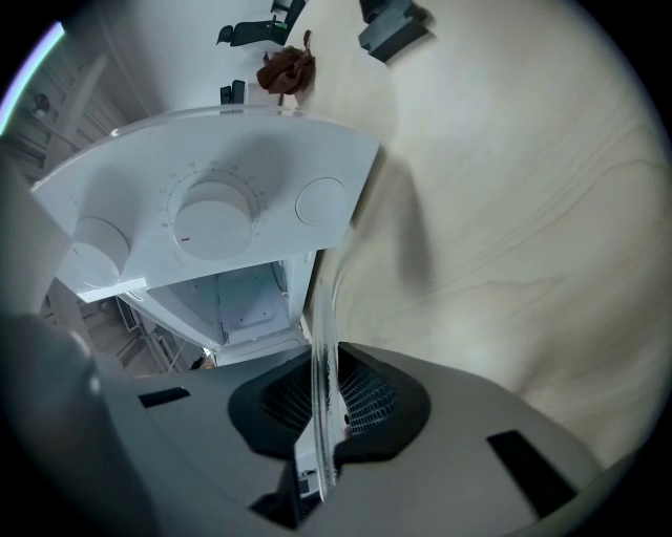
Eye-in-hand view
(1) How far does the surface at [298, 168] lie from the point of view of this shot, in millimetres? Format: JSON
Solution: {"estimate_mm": 72}
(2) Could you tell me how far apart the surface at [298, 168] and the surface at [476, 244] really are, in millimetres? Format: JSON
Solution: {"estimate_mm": 99}
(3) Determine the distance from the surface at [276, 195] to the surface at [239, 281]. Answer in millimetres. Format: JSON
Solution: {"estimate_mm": 456}
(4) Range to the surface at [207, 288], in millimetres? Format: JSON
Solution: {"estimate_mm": 347}
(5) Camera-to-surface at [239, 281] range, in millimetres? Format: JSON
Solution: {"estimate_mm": 447}
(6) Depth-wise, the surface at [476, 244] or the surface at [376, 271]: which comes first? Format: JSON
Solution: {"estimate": "surface at [476, 244]"}
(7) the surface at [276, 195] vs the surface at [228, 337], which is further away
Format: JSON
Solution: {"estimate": "surface at [228, 337]"}
